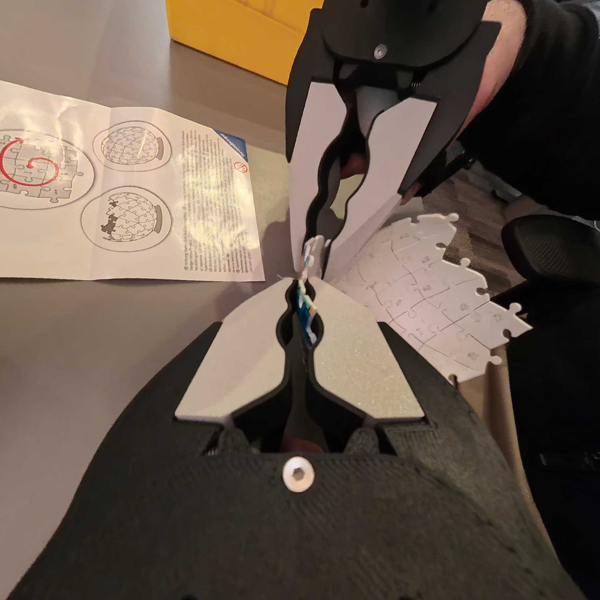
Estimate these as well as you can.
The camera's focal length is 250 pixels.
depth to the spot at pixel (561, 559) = 178 mm.
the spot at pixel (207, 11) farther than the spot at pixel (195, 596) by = 196 mm.
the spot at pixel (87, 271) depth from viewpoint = 146 mm.
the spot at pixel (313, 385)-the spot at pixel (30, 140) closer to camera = The spot at pixel (313, 385).
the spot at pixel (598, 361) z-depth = 191 mm.
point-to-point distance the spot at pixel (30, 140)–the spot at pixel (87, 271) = 101 mm.
